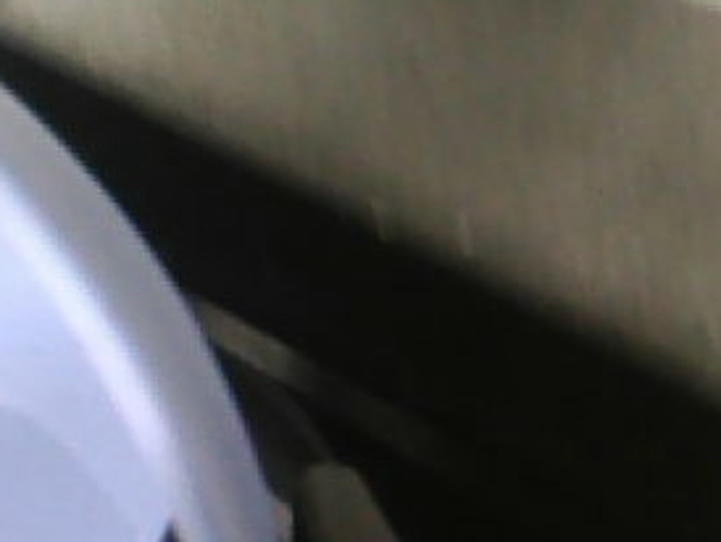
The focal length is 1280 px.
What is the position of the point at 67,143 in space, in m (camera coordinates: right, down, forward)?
(-0.090, -0.039, 0.390)

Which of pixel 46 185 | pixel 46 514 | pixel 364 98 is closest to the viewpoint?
pixel 46 185

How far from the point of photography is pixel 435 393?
33.7cm

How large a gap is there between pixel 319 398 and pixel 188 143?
0.304 feet

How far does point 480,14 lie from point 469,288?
0.090 m

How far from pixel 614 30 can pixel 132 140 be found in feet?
0.479

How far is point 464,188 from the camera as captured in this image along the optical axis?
365mm

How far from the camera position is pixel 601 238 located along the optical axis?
1.157ft

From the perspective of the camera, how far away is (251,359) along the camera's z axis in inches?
13.73

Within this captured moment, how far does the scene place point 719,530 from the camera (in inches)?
12.35

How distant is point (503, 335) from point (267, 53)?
4.69 inches

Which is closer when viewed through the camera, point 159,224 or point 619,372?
point 619,372

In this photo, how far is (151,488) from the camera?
13.0cm

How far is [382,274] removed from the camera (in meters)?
0.354

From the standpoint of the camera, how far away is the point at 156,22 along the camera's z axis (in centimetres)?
40.5

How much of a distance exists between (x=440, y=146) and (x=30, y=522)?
25.0 centimetres

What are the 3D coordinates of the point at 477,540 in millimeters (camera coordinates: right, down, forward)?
(28, 65, 319)

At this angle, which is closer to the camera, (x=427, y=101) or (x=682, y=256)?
(x=682, y=256)

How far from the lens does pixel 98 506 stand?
134 mm

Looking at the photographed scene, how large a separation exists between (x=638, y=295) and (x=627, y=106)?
2.27 inches

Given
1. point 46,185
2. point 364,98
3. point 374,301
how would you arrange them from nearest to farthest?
point 46,185 < point 374,301 < point 364,98

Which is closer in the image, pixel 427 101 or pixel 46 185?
pixel 46 185

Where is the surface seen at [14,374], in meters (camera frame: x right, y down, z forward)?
(-0.036, 0.011, 0.134)
